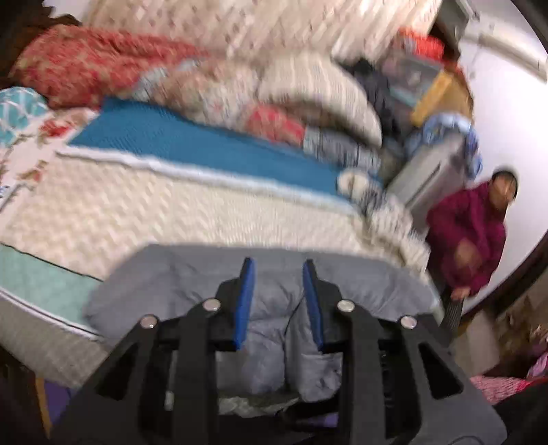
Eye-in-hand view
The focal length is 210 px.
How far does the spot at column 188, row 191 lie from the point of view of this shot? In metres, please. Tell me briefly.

Roughly 0.431m.

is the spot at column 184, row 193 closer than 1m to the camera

yes

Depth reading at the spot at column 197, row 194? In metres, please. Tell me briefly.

Maybe 0.439m.

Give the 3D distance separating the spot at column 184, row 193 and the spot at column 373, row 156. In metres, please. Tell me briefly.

0.909m

